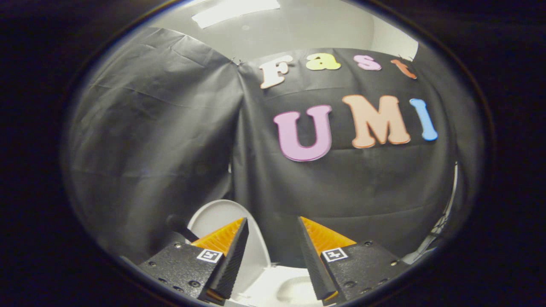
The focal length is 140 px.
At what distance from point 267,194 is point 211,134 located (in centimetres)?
42.9

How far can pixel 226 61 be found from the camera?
94.4cm

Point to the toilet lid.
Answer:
[222, 217]

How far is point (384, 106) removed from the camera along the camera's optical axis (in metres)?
0.52

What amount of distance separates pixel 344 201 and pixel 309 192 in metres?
0.16

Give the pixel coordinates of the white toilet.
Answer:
(290,288)

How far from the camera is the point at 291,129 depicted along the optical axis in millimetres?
694

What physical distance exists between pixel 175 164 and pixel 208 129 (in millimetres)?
264

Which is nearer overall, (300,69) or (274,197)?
(274,197)

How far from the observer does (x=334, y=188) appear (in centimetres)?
53.8

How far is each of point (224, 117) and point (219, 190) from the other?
45.2 cm

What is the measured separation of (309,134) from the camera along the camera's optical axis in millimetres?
652

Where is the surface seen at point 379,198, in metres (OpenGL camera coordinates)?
(0.443, -0.209, -0.444)

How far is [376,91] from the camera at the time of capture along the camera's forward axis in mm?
558

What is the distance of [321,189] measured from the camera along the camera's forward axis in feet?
1.83

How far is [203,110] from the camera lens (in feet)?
2.05

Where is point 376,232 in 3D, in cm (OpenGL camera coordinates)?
(44.8, -39.3, -39.1)

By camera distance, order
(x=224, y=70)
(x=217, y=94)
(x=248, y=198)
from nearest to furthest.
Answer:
1. (x=248, y=198)
2. (x=217, y=94)
3. (x=224, y=70)

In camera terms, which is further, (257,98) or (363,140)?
(257,98)
